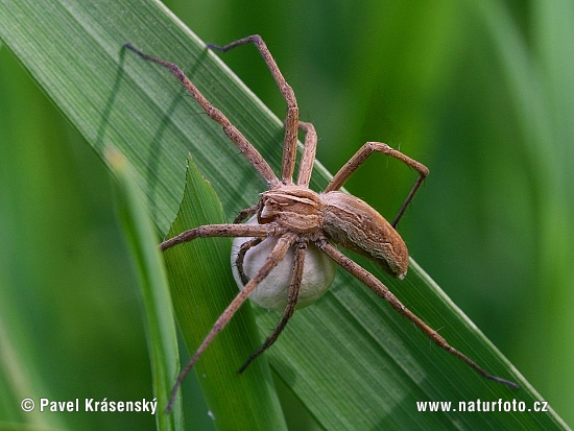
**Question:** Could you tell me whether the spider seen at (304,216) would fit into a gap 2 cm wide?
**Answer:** No

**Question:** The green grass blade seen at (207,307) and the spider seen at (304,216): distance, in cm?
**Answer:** 1.5 cm

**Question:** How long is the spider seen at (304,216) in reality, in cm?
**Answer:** 4.7 cm

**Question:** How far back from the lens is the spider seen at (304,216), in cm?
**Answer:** 8.0 cm

